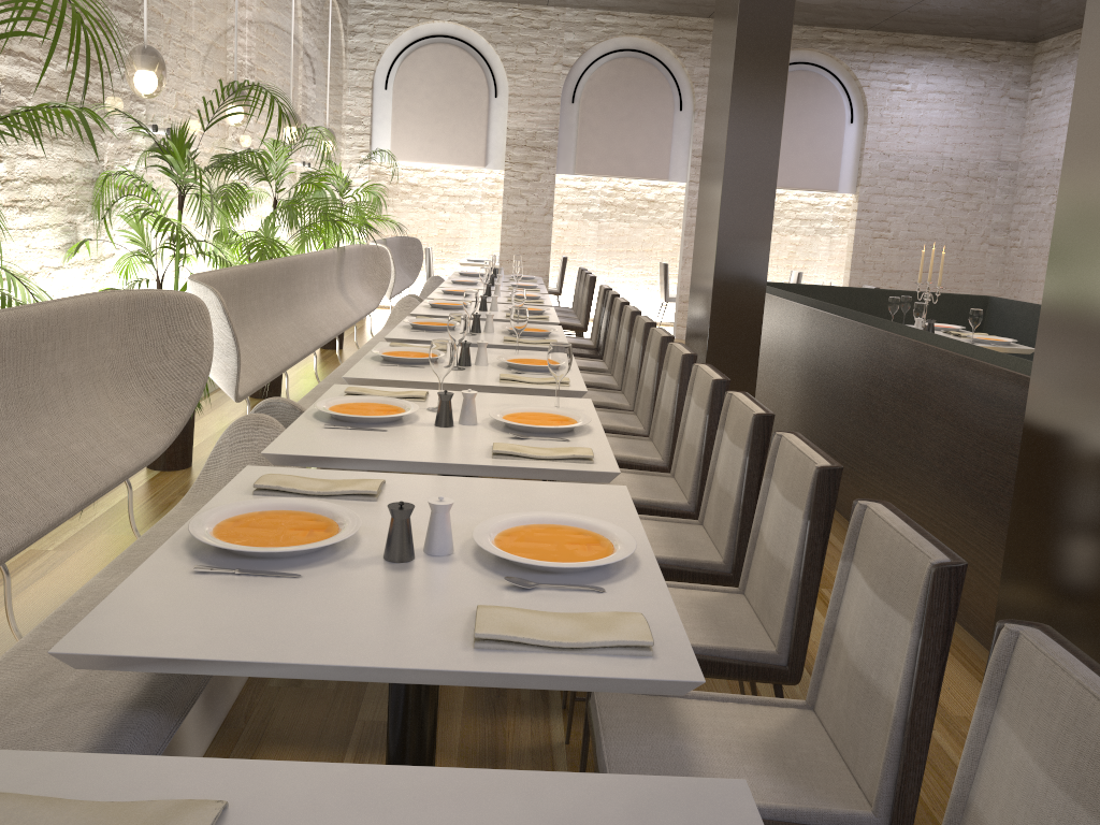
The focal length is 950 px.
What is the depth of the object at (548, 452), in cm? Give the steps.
Endpoints: (491, 449), (593, 455)
True size ≈ 28.2 cm
Size in the image = √((593 − 491)² + (455 − 449)²) = 102 px
Distance = focal length × true size ÷ size in the image = 950 × 28.2 ÷ 102 = 262.6 cm
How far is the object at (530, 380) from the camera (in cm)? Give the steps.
Endpoints: (498, 377), (570, 382)
True size ≈ 28.4 cm
Size in the image = √((570 − 498)² + (382 − 377)²) = 72 px
Distance = focal length × true size ÷ size in the image = 950 × 28.4 ÷ 72 = 374.7 cm
